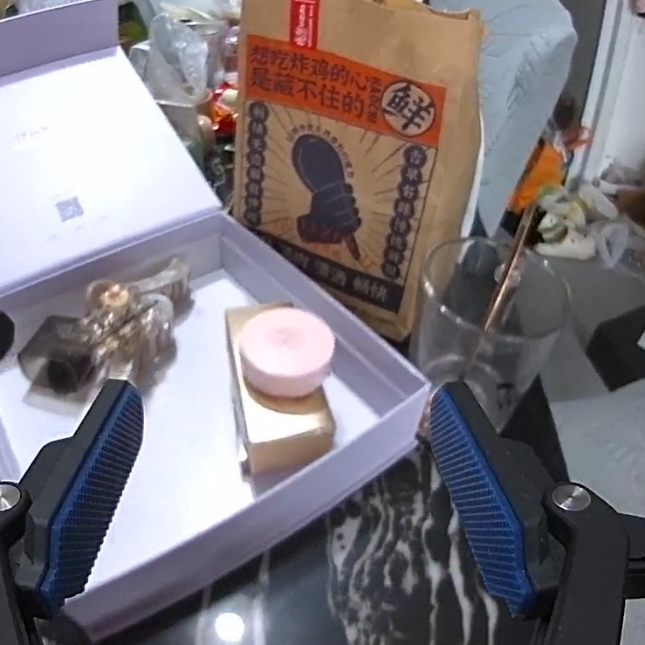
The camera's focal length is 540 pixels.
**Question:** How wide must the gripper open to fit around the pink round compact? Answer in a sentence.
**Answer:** To fit around the pink round compact, the fingers should spread 1.9 inches.

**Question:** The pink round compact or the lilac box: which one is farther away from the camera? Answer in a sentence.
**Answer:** Of the pink round compact and the lilac box, the more distant from the viewpoint is the lilac box.

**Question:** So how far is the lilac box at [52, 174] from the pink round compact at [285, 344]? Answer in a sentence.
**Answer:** The distance separating the lilac box at [52, 174] and the pink round compact at [285, 344] is roughly 9.4 inches.

